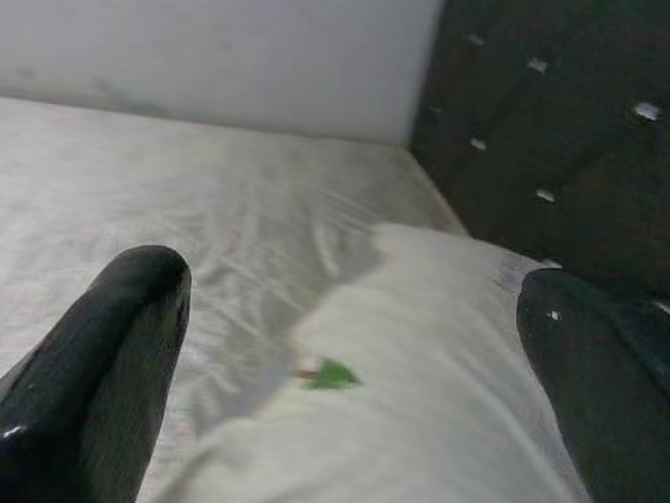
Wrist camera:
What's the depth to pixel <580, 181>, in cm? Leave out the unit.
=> 74.6
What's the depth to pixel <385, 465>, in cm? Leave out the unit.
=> 37.4
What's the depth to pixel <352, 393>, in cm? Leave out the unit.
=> 42.4
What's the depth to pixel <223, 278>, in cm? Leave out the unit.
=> 78.3
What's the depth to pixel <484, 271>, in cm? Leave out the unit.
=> 61.6
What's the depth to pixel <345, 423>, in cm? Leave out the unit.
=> 40.0
